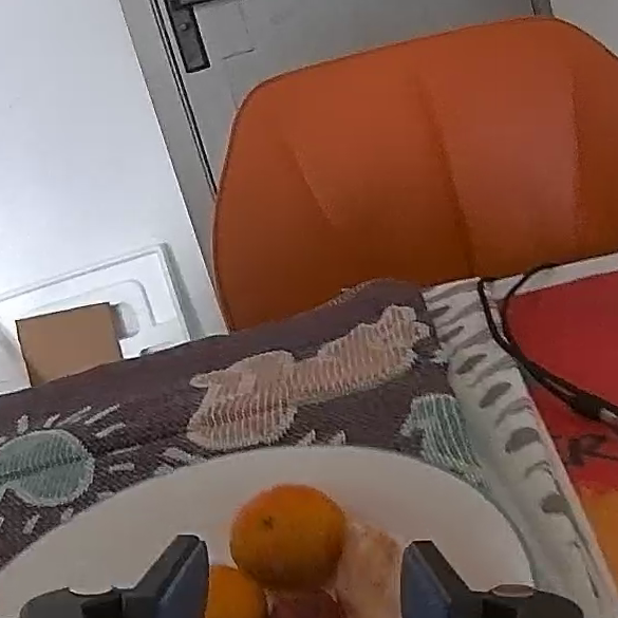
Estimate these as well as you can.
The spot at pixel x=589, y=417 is 0.0 cm above the work surface.
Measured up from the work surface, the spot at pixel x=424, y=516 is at 3.7 cm.
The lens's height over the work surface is 20.4 cm.
